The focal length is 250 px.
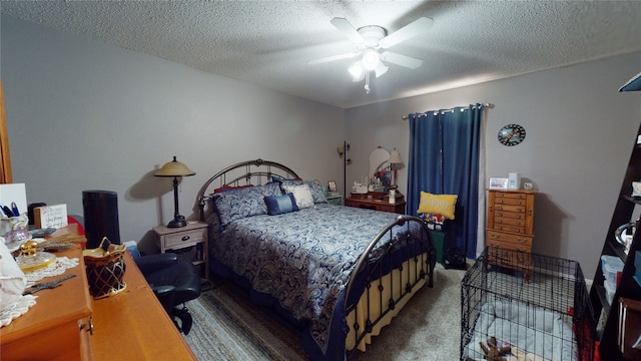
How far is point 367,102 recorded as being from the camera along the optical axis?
4.41 m

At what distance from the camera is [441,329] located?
1968 mm

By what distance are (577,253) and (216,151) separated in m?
4.29

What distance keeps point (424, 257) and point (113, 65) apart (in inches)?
140

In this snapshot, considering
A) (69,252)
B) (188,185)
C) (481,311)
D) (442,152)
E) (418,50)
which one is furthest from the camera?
(442,152)

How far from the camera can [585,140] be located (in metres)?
2.64

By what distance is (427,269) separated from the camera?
2.65m

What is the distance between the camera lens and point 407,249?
2.17 meters

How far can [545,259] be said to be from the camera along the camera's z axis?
113 inches

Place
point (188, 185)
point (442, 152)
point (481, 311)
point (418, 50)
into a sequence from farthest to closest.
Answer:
point (442, 152) → point (188, 185) → point (418, 50) → point (481, 311)

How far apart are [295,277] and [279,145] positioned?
237 centimetres

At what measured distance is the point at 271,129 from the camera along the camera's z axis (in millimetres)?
3639

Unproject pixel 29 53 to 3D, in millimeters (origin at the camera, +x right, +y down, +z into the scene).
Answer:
(-2281, -993, 1950)

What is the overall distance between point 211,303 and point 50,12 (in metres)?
2.60

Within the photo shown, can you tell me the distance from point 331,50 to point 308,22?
520 mm

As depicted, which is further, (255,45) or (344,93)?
(344,93)

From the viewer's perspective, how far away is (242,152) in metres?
3.35

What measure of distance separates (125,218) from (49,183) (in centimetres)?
62

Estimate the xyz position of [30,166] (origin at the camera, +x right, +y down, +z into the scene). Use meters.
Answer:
(-2.32, -0.11, 1.99)

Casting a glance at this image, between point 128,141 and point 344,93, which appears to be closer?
point 128,141

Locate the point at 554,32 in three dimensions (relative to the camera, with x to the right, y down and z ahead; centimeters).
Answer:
(187, -118, 199)

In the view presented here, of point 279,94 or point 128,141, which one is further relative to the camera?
point 279,94

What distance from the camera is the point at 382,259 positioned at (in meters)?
1.85
